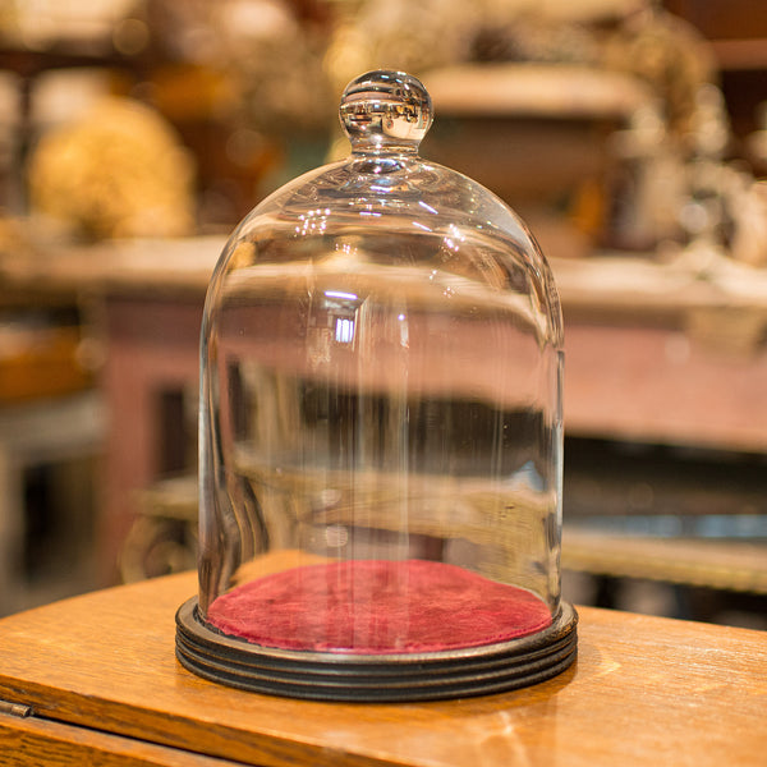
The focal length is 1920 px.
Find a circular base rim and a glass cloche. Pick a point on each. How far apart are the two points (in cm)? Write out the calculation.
Circular base rim: pixel (376, 670), depth ≈ 88.9 cm
Glass cloche: pixel (381, 433), depth ≈ 103.9 cm
Difference across the image ≈ 10.5 cm
Depth difference = 103.9 − 88.9 = 15.0 cm
Total distance = √(difference across the image² + depth difference²) = √(10.5² + 15.0²) = 18.3 cm
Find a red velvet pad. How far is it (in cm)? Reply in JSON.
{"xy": [376, 609], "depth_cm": 94.5}
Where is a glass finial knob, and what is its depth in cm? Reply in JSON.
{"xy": [385, 111], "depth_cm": 96.9}
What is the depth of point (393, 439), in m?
1.045
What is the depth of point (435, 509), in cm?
110.1
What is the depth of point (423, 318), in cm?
100.5
